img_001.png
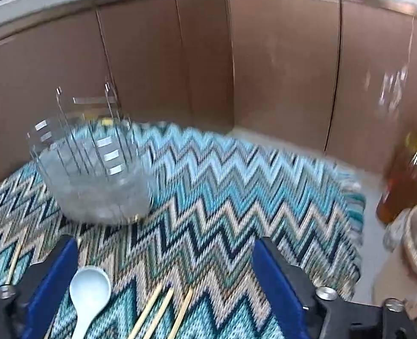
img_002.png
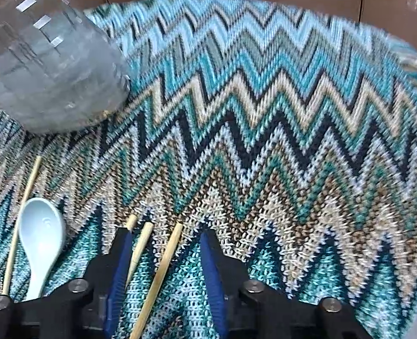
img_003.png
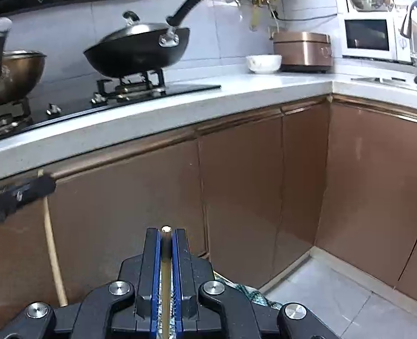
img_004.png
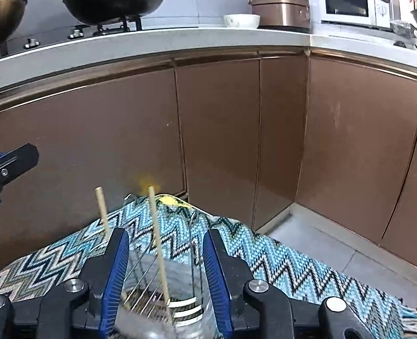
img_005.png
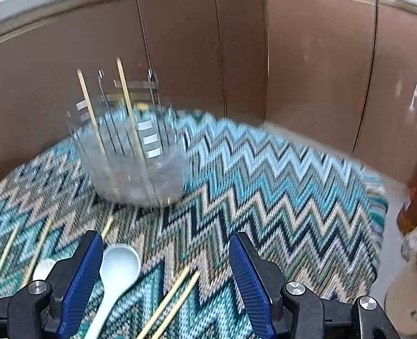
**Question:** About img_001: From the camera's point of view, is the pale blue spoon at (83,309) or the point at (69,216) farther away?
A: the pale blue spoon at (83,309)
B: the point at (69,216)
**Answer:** B

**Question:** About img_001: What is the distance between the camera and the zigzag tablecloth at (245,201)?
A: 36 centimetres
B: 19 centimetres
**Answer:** A

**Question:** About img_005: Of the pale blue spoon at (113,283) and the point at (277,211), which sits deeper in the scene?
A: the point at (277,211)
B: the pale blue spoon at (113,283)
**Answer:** A

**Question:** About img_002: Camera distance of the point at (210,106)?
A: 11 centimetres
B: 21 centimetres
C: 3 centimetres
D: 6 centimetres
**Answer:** B

